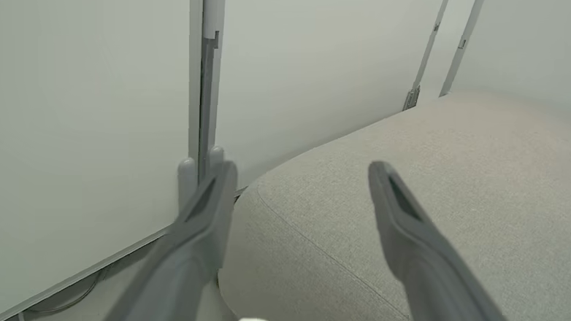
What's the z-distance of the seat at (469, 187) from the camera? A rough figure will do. 56 cm
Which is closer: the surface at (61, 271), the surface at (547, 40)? the surface at (61, 271)
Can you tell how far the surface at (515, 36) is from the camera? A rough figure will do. 119 cm
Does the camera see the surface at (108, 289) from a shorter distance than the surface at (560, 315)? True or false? false
